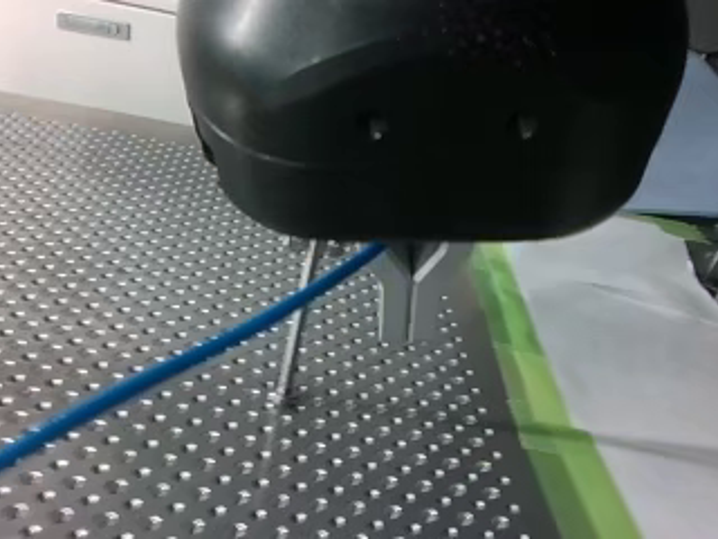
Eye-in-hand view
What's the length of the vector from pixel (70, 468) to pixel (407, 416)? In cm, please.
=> Approx. 19.4 cm.
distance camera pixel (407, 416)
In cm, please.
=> Approx. 42.4 cm.
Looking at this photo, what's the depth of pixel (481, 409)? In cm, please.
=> Approx. 44.9 cm.
